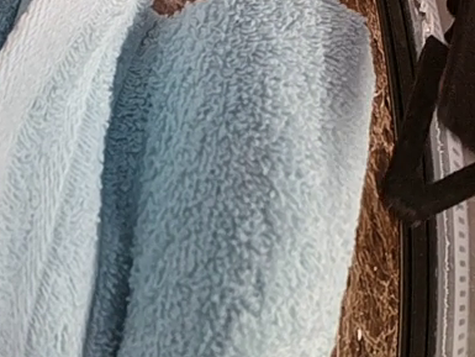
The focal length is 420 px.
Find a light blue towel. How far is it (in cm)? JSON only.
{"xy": [246, 94], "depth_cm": 8.0}
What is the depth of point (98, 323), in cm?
8.9
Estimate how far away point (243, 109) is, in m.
0.080
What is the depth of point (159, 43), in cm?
9.5
